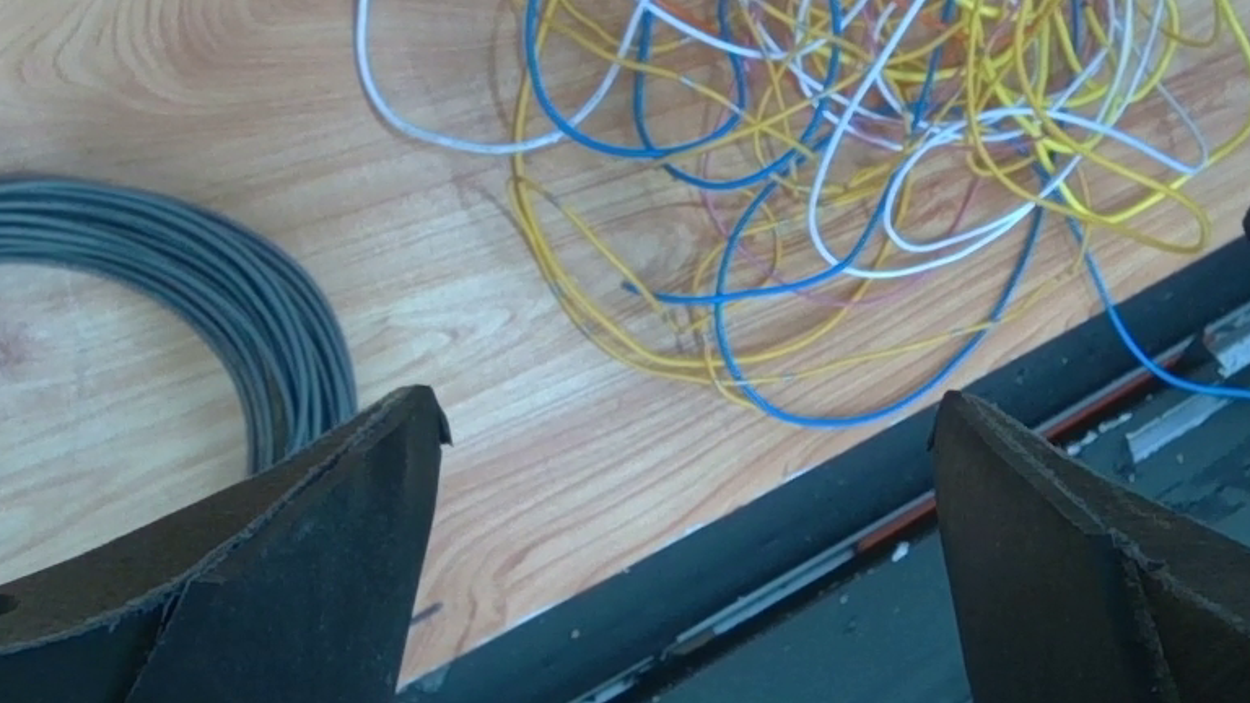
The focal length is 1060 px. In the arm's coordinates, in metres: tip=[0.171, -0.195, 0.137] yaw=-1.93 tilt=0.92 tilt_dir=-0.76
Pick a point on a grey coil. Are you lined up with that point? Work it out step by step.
Grey coil: at (2, 305)
Spot straight below the gripper: (449, 337)
Error right in the image ≈ -0.095 m
Error up in the image ≈ 0.010 m
Image right, in the arm's axes = (cos(yaw), sin(yaw)) = (cos(-1.93), sin(-1.93)) = (-0.352, -0.936)
Image up, in the arm's axes = (-sin(yaw), cos(yaw)) = (0.936, -0.352)
Move = error right * image right + error up * image up = -0.095 * (-0.352, -0.936) + 0.010 * (0.936, -0.352) = (0.043, 0.085) m
Target = tip + move = (0.171, -0.195) + (0.043, 0.085) = (0.214, -0.110) m
Distance to move = sqrt(0.043^2 + 0.085^2) = 0.095 m
Lined up (within 0.02 m)? 0.095 >= 0.02, so no
